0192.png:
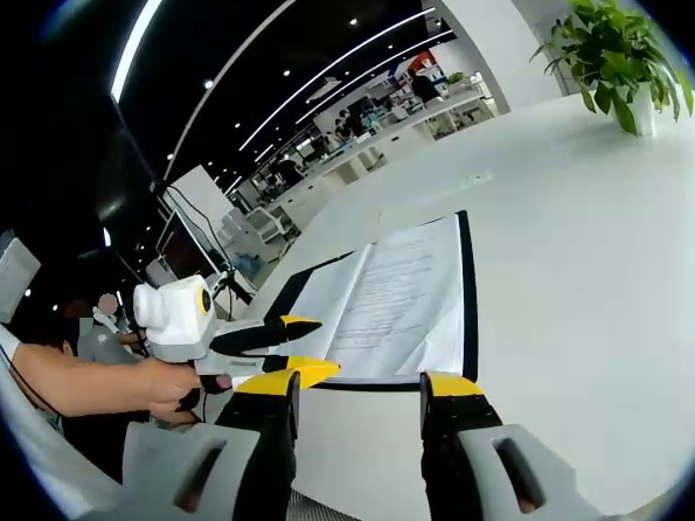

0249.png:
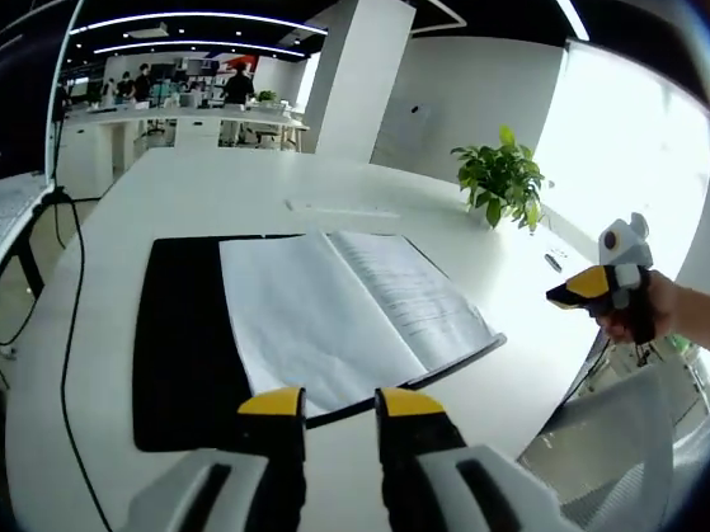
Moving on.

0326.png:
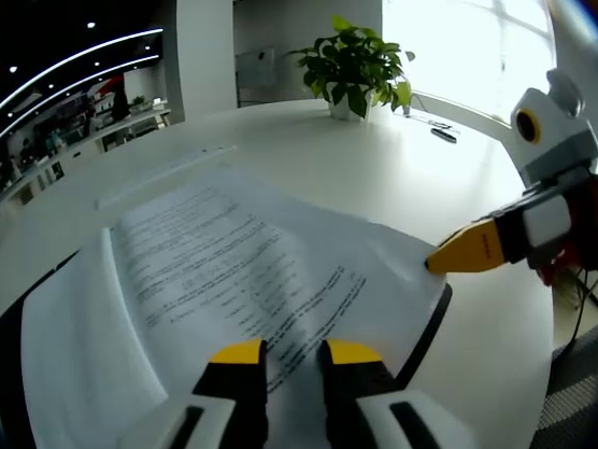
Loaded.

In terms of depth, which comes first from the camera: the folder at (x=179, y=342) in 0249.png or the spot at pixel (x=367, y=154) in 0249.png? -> In the comparison between the folder at (x=179, y=342) in 0249.png and the spot at pixel (x=367, y=154) in 0249.png, the closer to the camera is the folder at (x=179, y=342) in 0249.png.
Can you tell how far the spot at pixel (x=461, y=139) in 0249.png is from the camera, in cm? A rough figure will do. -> The range from the camera to the spot at pixel (x=461, y=139) in 0249.png is 262 centimetres.
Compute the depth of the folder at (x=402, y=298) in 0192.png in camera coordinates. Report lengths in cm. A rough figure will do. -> The distance between the lens and the folder at (x=402, y=298) in 0192.png is 32 centimetres.
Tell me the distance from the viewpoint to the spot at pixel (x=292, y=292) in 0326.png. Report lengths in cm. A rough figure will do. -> The spot at pixel (x=292, y=292) in 0326.png lies at roughly 14 centimetres from the camera.
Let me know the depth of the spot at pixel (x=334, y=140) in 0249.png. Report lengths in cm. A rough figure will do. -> The spot at pixel (x=334, y=140) in 0249.png is at a depth of 278 centimetres.
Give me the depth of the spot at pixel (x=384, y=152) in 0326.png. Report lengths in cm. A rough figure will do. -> The range from the camera to the spot at pixel (x=384, y=152) in 0326.png is 41 centimetres.
